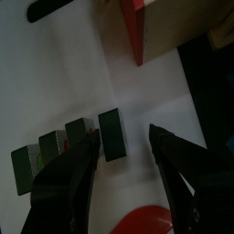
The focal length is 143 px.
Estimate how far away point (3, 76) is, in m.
0.196
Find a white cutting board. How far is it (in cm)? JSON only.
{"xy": [55, 82], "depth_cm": 18.7}
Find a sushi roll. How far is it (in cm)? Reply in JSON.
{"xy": [55, 146], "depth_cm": 13.6}
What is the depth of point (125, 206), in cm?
17.1
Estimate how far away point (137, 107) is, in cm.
17.4
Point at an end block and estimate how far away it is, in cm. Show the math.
Location: (111, 135)
Edges: (101, 136), (122, 133)
Size in the image = √((122 − 101)² + (136 − 133)²) = 21 px
Actual size ≈ 1.9 cm
Distance from the camera = focal length × actual size / size in the image = 143 × 1.9 / 21 = 12.9 cm
